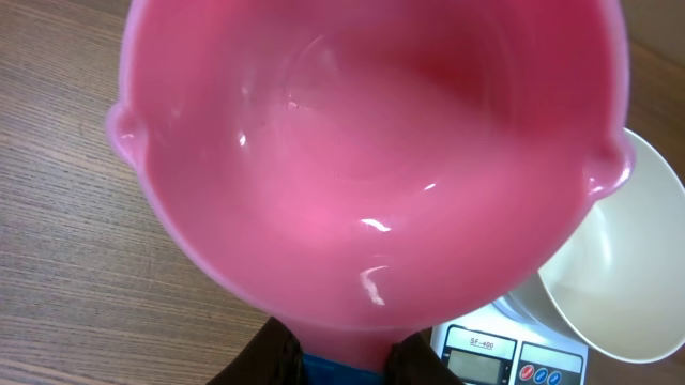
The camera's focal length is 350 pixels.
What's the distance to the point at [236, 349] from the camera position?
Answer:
246 mm
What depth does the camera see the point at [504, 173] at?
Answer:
90 mm
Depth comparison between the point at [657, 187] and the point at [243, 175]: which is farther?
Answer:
the point at [657, 187]
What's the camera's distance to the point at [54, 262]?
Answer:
226 mm
